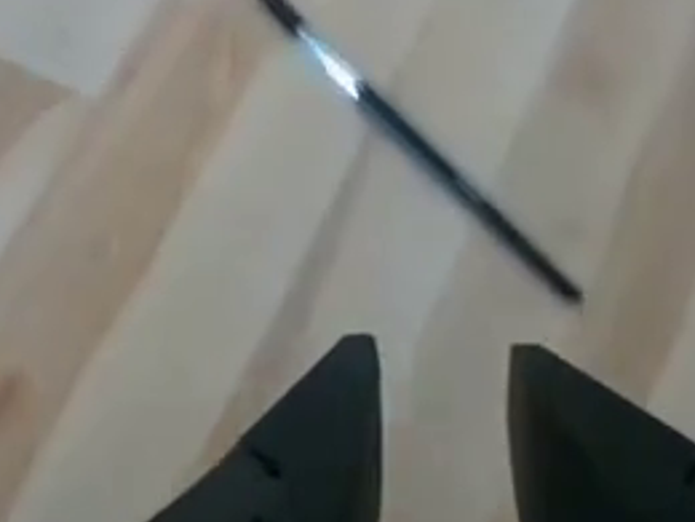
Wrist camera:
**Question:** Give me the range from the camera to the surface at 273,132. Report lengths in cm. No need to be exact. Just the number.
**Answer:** 29

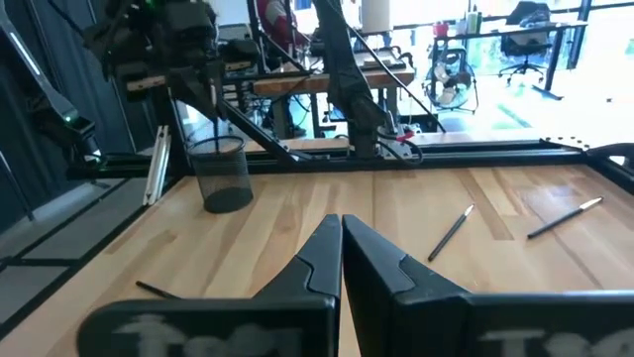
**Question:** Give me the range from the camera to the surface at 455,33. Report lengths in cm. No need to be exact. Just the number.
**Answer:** 367

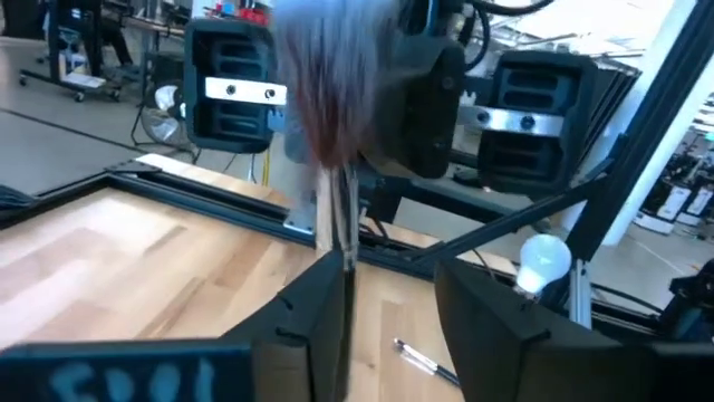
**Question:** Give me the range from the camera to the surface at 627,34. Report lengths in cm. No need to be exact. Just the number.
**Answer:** 335

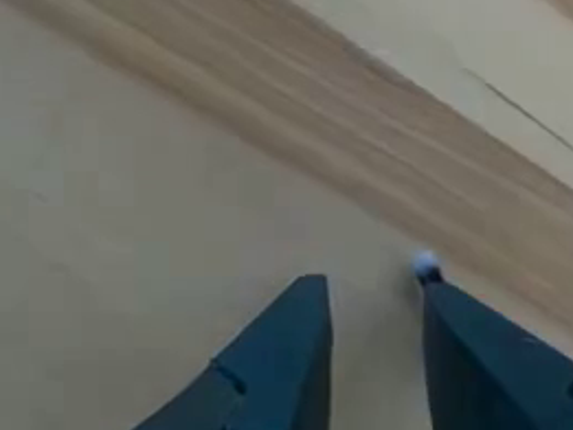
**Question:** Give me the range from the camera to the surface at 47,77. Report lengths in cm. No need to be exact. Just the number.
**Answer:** 9

